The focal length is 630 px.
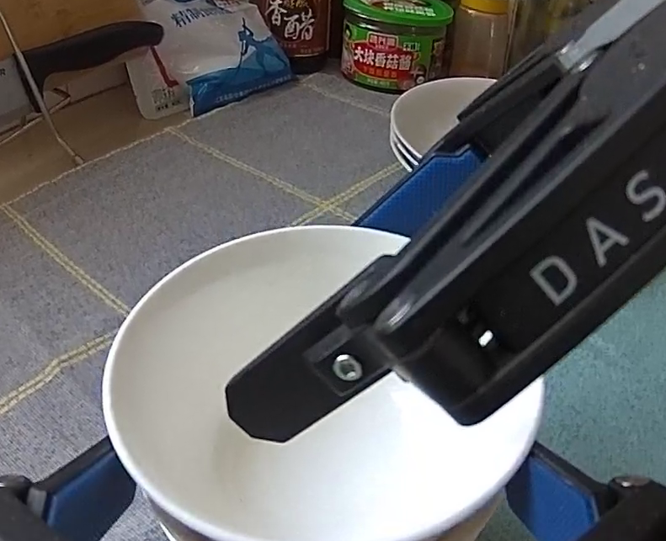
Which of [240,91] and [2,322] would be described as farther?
[240,91]

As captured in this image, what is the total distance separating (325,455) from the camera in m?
0.170

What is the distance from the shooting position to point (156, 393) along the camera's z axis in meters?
0.156

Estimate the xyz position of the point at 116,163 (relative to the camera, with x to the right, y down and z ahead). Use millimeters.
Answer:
(-155, -78, 426)

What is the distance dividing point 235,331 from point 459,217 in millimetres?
108

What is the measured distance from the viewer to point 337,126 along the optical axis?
49.2cm

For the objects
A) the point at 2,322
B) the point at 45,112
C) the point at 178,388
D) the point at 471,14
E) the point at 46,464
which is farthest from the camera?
the point at 471,14

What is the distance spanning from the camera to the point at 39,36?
0.398 metres

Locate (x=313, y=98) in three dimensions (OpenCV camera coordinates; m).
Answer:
(-0.017, -0.151, 0.532)

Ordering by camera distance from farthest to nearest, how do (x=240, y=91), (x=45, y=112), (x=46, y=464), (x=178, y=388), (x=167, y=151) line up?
(x=240, y=91) → (x=167, y=151) → (x=45, y=112) → (x=46, y=464) → (x=178, y=388)

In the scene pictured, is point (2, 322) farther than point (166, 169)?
No

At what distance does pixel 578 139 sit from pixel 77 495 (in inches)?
4.09

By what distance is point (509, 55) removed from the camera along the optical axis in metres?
0.586

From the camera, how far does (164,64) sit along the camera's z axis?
0.492 meters

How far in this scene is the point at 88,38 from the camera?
411mm

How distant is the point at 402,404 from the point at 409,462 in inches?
0.81

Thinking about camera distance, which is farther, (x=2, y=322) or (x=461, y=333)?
(x=2, y=322)

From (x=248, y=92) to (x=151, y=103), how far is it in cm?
8.3

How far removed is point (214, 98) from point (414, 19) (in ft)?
0.618

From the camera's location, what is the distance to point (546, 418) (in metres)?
0.270

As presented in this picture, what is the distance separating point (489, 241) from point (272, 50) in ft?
1.639

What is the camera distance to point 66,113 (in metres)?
0.501

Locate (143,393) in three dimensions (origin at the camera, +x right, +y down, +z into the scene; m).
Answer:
(-0.048, 0.031, 0.151)
